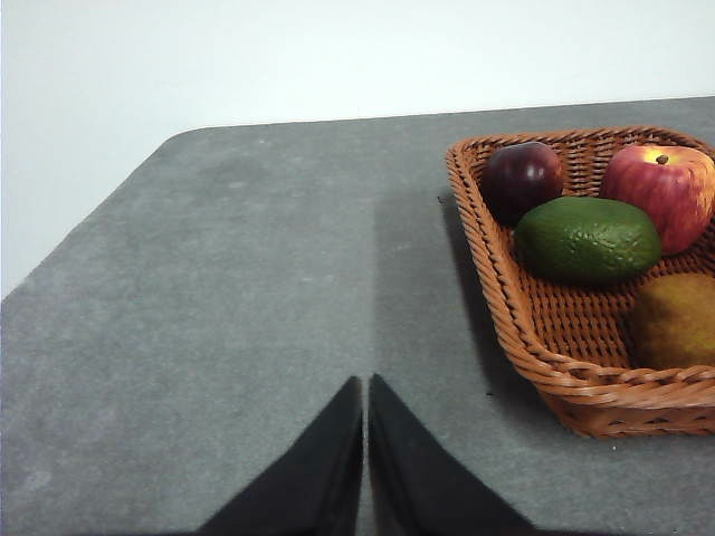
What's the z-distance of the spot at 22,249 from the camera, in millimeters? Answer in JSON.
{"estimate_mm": 793}
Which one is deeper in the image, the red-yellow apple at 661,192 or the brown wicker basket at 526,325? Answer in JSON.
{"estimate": "red-yellow apple"}
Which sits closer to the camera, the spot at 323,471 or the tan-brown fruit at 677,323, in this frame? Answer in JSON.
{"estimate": "spot at 323,471"}
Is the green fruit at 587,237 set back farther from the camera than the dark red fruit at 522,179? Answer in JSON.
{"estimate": false}
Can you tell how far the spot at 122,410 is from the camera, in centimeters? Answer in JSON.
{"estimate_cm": 27.7}
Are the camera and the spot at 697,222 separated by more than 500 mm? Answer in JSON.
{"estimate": false}
